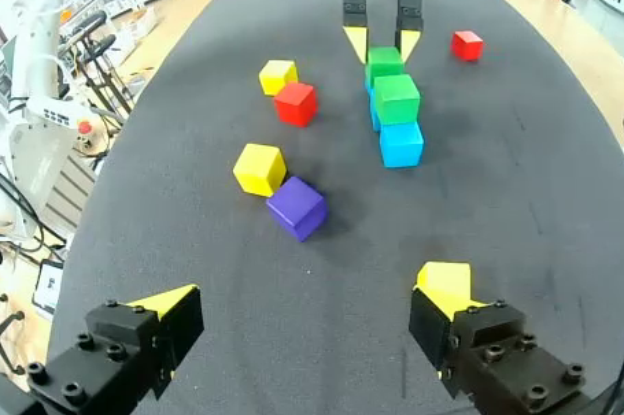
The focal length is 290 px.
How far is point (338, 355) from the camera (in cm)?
16.8
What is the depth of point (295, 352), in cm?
17.2
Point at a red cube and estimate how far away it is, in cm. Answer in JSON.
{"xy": [296, 102], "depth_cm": 25.7}
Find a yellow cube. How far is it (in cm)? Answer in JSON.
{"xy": [259, 170], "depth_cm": 21.7}
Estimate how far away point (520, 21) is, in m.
0.381
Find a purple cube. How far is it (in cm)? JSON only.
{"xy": [296, 204], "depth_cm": 19.8}
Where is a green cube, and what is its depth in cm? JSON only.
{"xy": [397, 96], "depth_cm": 20.4}
